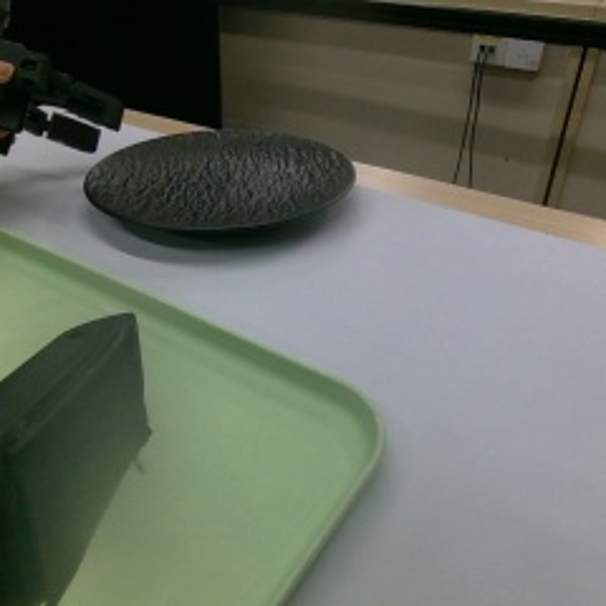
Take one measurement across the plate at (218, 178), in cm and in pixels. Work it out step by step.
Physical size ≈ 20.6 cm
Opposite edges: (84, 180), (354, 180)
Size in pixels = 354 - 84 = 270 px
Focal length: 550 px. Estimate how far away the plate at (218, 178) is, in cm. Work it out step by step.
Depth = focal length · physical size / size in pixels = 550 · 20.6 / 270 = 42.0 cm
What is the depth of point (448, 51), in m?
1.433
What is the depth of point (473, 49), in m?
1.396
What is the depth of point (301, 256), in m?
0.372
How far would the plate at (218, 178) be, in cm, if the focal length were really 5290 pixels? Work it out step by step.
Depth = focal length · physical size / size in pixels = 5290 · 20.6 / 270 = 403.6 cm
